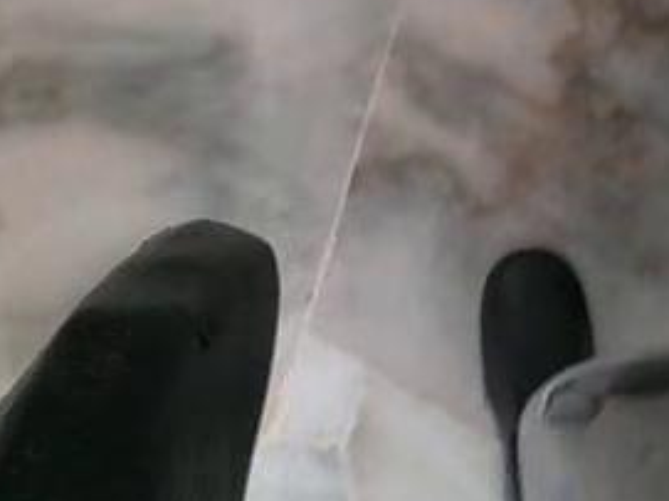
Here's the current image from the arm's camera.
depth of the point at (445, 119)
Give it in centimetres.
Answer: 63.0 centimetres.
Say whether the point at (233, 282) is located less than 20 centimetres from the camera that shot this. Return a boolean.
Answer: True
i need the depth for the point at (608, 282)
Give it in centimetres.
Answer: 61.8 centimetres.
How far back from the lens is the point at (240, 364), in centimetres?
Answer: 8.6 centimetres.
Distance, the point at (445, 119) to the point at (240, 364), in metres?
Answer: 0.557 metres.
